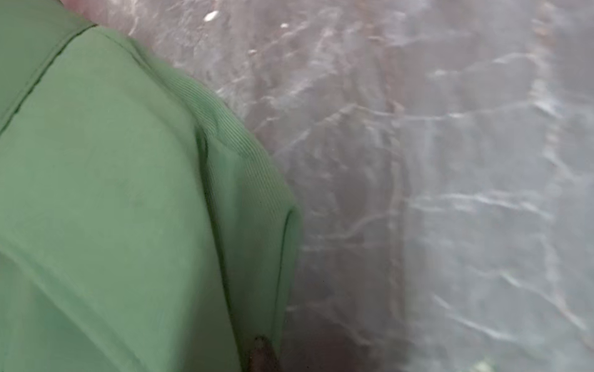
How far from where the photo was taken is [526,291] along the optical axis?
96mm

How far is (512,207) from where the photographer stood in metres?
0.100

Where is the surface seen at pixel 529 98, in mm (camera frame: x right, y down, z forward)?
(50, -19, 103)

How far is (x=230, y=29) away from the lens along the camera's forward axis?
0.158 meters

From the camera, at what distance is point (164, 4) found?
18.6 centimetres

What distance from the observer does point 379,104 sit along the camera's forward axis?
0.394 ft

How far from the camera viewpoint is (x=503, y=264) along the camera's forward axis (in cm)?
9.9

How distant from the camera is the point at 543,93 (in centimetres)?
10.3

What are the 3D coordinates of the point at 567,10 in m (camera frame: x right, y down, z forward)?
(0.060, -0.038, 0.104)

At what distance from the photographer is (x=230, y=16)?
0.524ft

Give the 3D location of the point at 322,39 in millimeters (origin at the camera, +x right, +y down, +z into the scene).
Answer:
(8, -45, 135)

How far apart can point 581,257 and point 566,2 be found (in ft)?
0.174

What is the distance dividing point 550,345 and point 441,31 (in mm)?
70

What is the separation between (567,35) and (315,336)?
8.7cm

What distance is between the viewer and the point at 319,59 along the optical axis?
133mm

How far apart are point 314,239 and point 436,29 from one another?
0.204ft

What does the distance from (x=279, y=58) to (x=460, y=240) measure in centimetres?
7.6

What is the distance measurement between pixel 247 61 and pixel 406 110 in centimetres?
6.1
